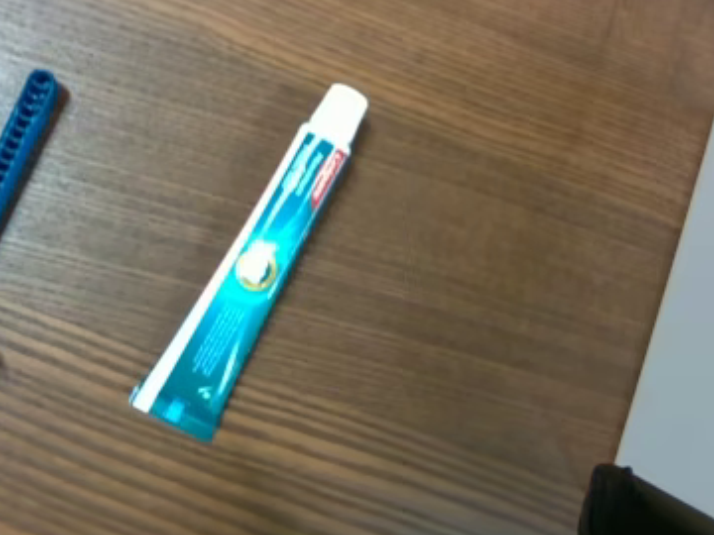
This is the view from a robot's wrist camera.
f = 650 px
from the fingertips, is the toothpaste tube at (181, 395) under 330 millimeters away Yes.
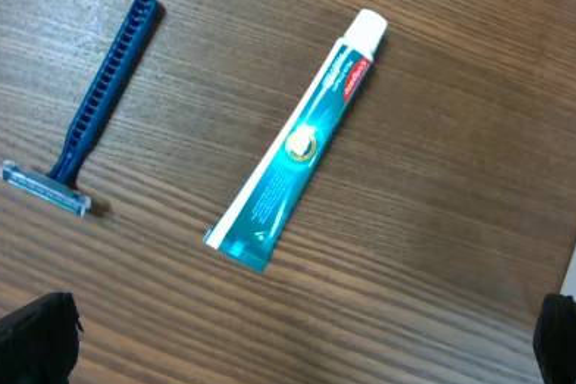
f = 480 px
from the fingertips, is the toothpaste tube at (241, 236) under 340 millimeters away Yes.
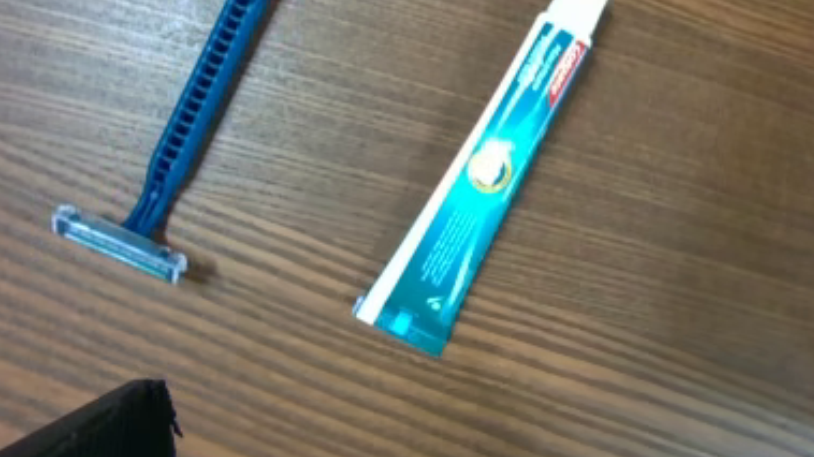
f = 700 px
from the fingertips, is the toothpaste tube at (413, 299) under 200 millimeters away Yes.
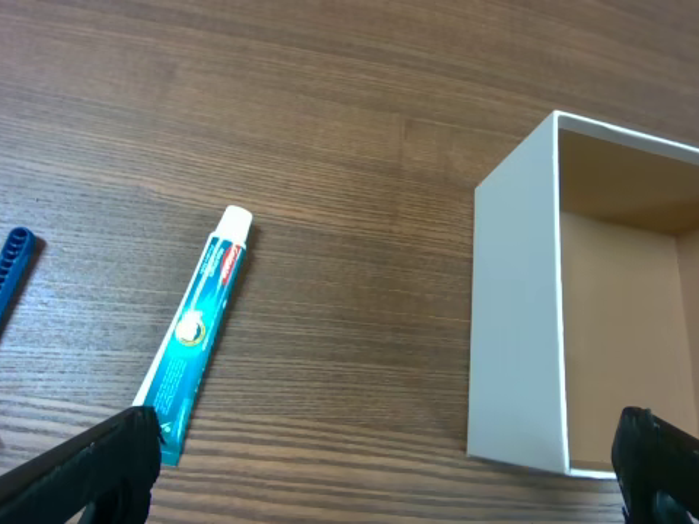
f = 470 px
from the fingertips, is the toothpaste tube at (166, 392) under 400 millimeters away Yes.
